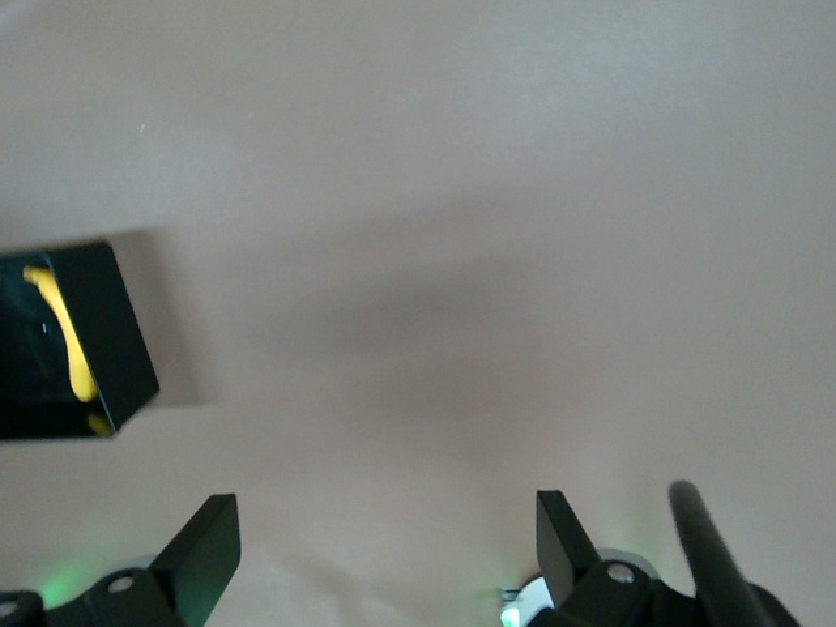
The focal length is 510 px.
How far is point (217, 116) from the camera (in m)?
0.56
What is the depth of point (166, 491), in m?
0.78
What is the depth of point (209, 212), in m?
0.60
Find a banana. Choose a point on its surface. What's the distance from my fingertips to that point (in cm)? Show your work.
Where the fingertips would meet: at (387, 499), depth ≈ 16.4 cm
Banana: at (82, 384), depth ≈ 66.1 cm
Ahead = object depth - fingertip depth = 66.1 - 16.4 = 49.7 cm
Right of the fingertips ≈ -43.6 cm
Down from the fingertips ≈ 3.2 cm
Distance = √(ahead² + right² + down²) = √(49.7² + (-43.6)² + 3.2²) = 66.2 cm
